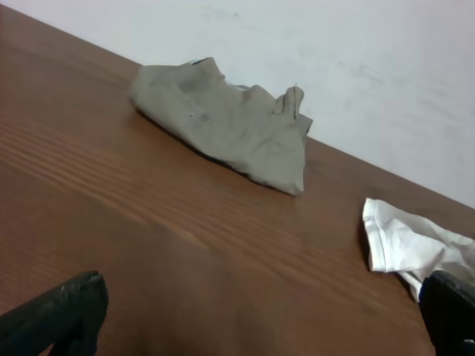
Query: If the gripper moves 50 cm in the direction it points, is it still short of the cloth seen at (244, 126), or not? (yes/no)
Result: No
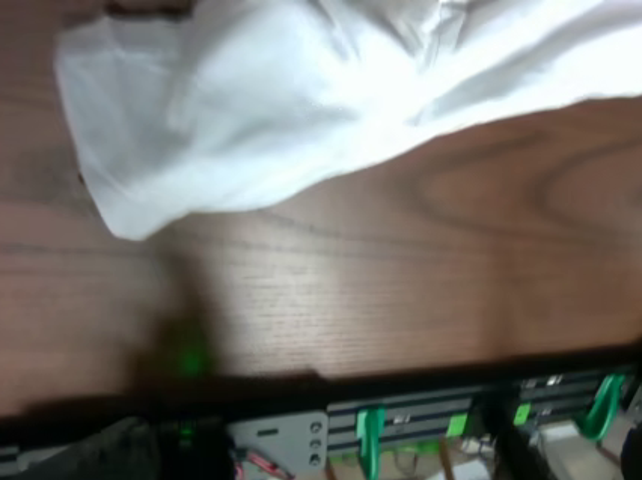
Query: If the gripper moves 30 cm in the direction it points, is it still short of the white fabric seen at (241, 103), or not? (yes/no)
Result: No
